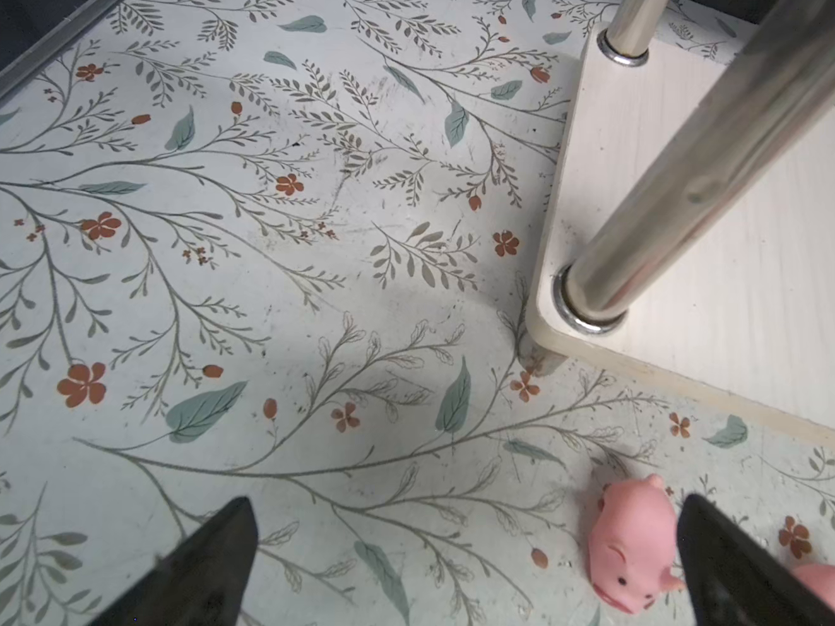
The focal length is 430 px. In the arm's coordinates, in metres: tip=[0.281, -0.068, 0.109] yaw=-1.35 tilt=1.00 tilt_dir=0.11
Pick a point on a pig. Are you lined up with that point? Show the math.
Pig: pixel (632, 541)
Where the gripper would land if lowered vertically: (423, 532)
Gap right in the picture ≈ 0.080 m
Gap up in the picture ≈ -0.004 m
Picture right, in the arm's axes = (cos(yaw), sin(yaw)) = (cos(-1.35), sin(-1.35)) = (0.219, -0.976)
Picture up, in the arm's axes = (-sin(yaw), cos(yaw)) = (0.976, 0.219)
Move = gap right * picture right + gap up * picture up = 0.080 * (0.219, -0.976) + (-0.004) * (0.976, 0.219) = (0.014, -0.079) m
New position = tip + move = (0.281, -0.068) + (0.014, -0.079) = (0.295, -0.147) m
Length of the move = sqrt(0.014^2 + (-0.079)^2) = 0.080 m
Lined up (within 0.02 m)? 0.080 >= 0.02, so no
